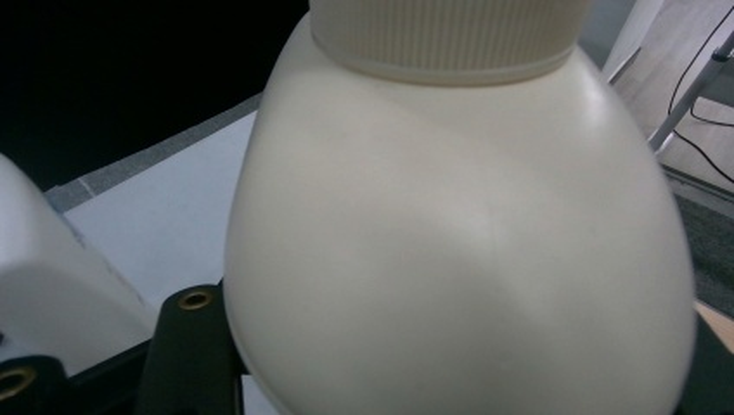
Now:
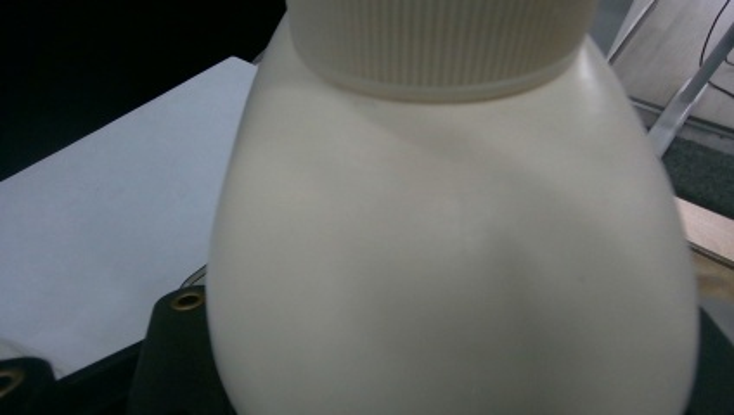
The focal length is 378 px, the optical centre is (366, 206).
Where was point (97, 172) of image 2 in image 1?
[167, 191]
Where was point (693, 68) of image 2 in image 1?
[662, 118]
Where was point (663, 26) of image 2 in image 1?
[640, 78]
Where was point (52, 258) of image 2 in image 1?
[141, 251]
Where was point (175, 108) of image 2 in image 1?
[222, 145]
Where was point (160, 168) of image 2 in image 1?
[212, 192]
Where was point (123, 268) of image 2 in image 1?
[191, 261]
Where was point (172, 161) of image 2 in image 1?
[221, 187]
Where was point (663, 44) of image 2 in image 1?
[639, 94]
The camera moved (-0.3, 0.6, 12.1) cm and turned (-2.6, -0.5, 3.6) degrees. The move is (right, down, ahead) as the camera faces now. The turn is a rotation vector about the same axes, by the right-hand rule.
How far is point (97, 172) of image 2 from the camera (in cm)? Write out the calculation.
Same point in image 1: (167, 191)
Lens distortion: small
Without the rotation = (167, 191) rotated by (2.6, 0.5, -3.6) degrees = (170, 186)
Shift in x = 170 - 97 = 73 px
Pixels from centre = 170 - 366 = -196 px
Depth = (focal length · move right - pixels from centre · move ahead) / shift = (378 · (-0.3) - (-196) · 12.1) / 73 = (-113.4 - (-2371.6)) / 73 = 2258.2 / 73 = 30.9 cm
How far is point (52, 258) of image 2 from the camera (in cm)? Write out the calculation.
Same point in image 1: (141, 251)
Lens distortion: small
Without the rotation = (141, 251) rotated by (2.6, 0.5, -3.6) degrees = (149, 247)
Shift in x = 149 - 52 = 97 px
Pixels from centre = 149 - 366 = -217 px
Depth = (focal length · move right - pixels from centre · move ahead) / shift = (378 · (-0.3) - (-217) · 12.1) / 97 = (-113.4 - (-2625.7)) / 97 = 2512.3 / 97 = 25.9 cm
